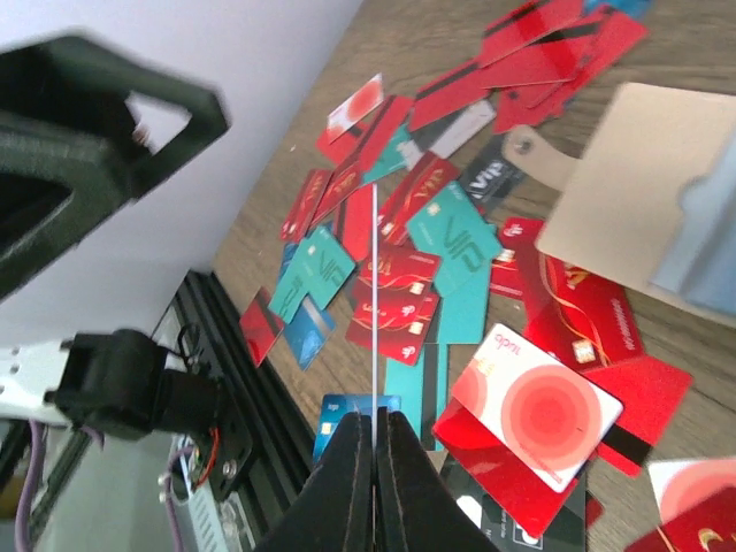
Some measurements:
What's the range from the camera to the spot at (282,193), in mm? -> Depth: 576 millimetres.
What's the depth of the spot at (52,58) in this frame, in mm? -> The camera is 160 millimetres from the spot at (52,58).
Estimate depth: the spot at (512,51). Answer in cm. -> About 36.2 centimetres.
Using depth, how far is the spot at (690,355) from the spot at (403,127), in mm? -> 316 millimetres or so.
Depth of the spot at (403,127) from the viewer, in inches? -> Its depth is about 17.2 inches.
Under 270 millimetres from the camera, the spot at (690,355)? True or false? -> true
